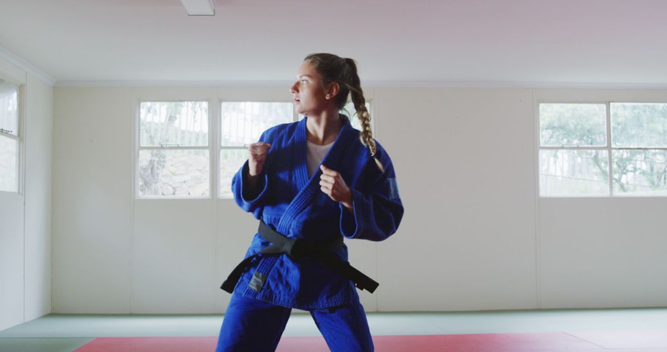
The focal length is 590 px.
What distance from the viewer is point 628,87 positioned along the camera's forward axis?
582 cm

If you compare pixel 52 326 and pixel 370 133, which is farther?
pixel 52 326

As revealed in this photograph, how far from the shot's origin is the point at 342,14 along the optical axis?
3678 millimetres

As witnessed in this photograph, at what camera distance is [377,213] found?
1741 millimetres

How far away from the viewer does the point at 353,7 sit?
3.54 meters

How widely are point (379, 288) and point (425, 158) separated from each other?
4.26 ft

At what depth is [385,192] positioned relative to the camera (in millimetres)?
1779

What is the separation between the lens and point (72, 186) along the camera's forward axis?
5.50 metres

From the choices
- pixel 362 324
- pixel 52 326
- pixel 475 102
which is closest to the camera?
pixel 362 324

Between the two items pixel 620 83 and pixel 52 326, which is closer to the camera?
pixel 52 326

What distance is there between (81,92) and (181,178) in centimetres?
122

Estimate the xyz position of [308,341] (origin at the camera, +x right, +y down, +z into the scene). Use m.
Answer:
(-0.17, 1.13, 4.04)

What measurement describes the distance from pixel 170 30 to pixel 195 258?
89.7 inches

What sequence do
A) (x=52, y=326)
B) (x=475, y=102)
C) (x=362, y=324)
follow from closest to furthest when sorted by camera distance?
(x=362, y=324) → (x=52, y=326) → (x=475, y=102)

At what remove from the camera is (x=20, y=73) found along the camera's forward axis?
4805 mm

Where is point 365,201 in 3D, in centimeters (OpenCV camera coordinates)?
(9, 7, 166)

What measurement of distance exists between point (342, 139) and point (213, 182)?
3878mm

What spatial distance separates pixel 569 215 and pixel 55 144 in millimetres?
4952

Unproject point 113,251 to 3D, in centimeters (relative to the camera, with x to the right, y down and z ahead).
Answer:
(-203, 69, 544)

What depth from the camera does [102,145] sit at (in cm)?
550

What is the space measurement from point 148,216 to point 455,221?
2883mm

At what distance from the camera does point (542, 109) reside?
5.82 meters

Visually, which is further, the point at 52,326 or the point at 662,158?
the point at 662,158
